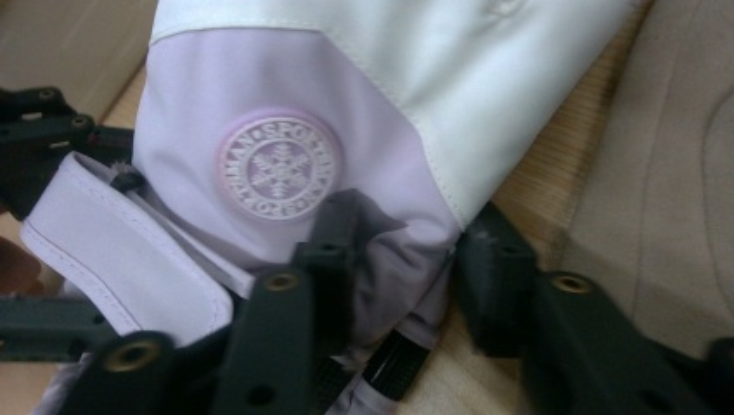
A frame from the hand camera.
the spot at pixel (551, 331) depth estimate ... 0.061 m
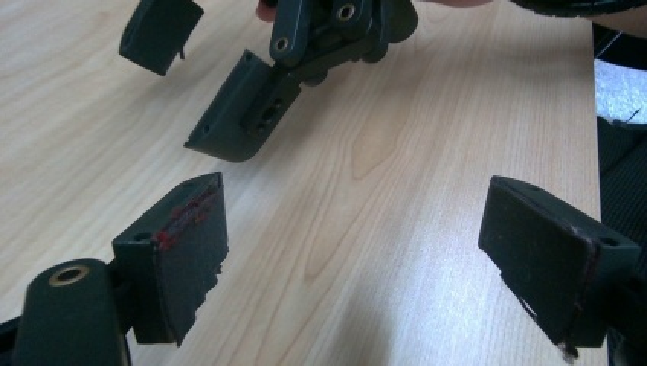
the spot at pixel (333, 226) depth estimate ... 0.161 m
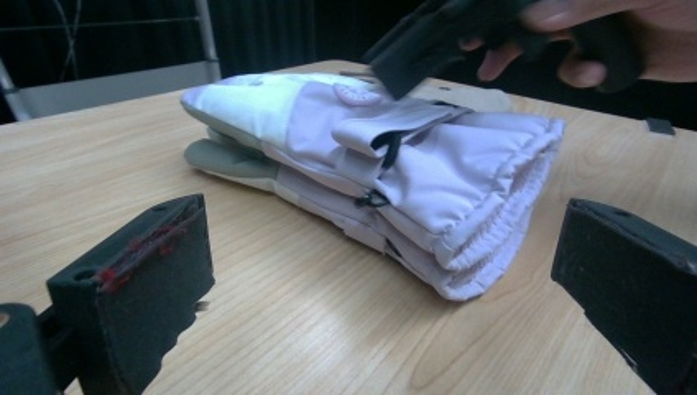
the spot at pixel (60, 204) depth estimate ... 0.243 m
